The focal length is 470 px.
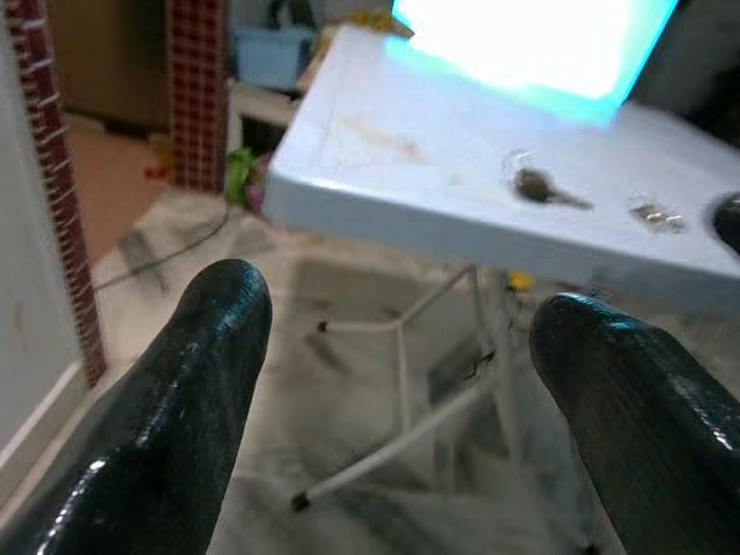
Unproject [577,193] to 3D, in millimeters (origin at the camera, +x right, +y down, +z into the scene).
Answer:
(192, -75, 436)

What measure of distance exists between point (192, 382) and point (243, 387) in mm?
22

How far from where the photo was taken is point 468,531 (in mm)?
872

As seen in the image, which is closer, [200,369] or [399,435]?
[200,369]

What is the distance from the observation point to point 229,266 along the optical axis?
3.80 inches

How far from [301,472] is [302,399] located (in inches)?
6.63

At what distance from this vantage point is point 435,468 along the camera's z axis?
958mm

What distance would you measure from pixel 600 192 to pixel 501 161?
10.0cm

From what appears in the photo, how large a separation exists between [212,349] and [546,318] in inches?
2.73

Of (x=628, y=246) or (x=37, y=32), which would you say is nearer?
(x=628, y=246)

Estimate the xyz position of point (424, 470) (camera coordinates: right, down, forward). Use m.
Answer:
(0.108, 0.402, 0.951)

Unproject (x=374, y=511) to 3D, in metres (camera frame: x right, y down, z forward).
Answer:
(0.004, 0.446, 0.869)

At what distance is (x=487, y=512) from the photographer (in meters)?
0.906

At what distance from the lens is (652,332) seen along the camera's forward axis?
7.6 centimetres

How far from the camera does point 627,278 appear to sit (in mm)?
385

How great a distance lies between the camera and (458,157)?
17.66 inches

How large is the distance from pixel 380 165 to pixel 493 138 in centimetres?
18.6

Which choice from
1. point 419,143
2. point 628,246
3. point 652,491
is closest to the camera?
point 652,491

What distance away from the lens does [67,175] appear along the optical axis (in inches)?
29.12

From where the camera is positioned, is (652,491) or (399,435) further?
(399,435)

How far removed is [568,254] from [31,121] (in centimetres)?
71.8

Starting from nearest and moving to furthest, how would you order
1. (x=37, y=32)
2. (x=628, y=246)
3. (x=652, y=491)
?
(x=652, y=491)
(x=628, y=246)
(x=37, y=32)

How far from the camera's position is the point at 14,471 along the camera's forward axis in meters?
0.762
